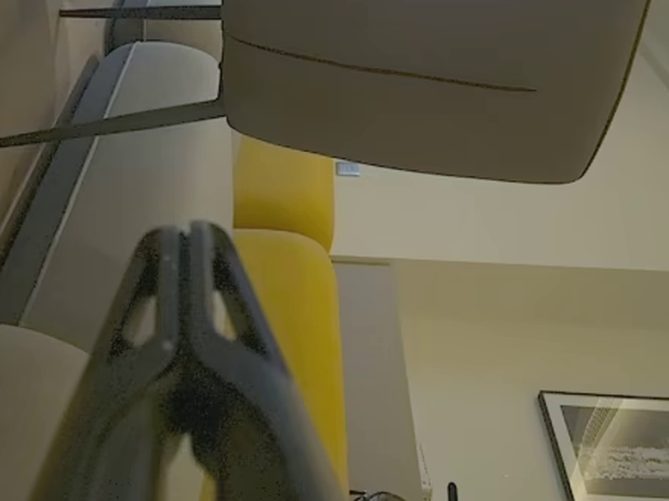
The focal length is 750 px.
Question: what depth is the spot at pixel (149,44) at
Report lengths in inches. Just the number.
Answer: 69.3

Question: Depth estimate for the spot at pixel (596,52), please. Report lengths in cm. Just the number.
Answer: 93.9

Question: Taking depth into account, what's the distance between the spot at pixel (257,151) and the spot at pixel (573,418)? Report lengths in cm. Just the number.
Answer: 135.9

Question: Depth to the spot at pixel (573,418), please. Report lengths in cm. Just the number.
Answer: 267.4

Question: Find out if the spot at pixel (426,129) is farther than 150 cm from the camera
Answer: no

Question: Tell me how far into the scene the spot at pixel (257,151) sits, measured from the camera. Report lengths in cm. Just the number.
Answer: 243.1

